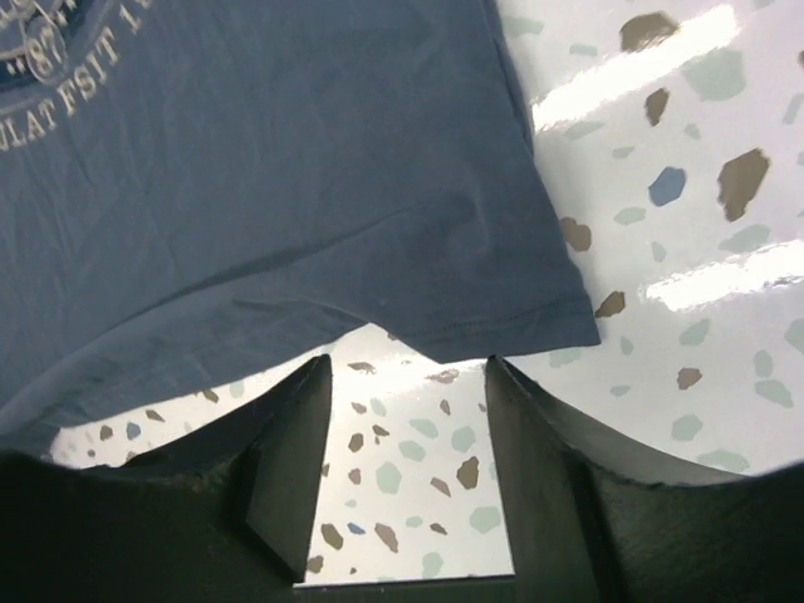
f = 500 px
How far does the arm still need to advance before the fingertips are even with the navy cloth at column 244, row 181? Measure in cm. Answer in JSON. Answer: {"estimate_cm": 14.6}
Is the navy cloth left or right of the gripper, and by how much? Measure in cm. Answer in JSON. Count right as positive. Answer: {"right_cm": -9.2}
